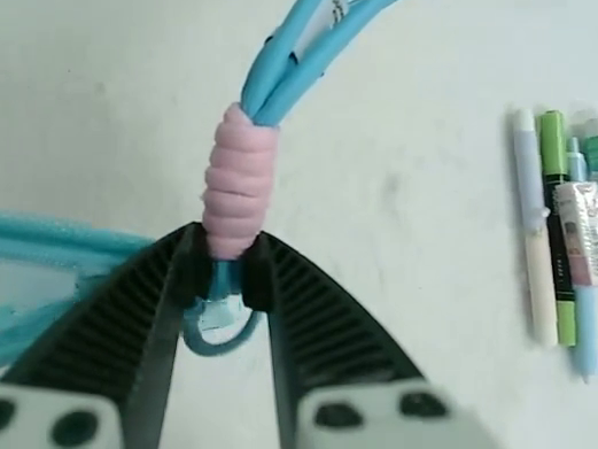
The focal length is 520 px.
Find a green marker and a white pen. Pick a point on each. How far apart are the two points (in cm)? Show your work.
Green marker: at (553, 151), depth ≈ 31.7 cm
White pen: at (526, 133), depth ≈ 32.1 cm
Gap across the image ≈ 1.8 cm
Depth gap = 32.1 − 31.7 = 0.4 cm
Total distance = √(gap across the image² + depth gap²) = √(1.8² + 0.4²) = 1.8 cm
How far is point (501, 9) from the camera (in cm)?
33.4
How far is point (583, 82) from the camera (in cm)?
32.8
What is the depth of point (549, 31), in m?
0.332
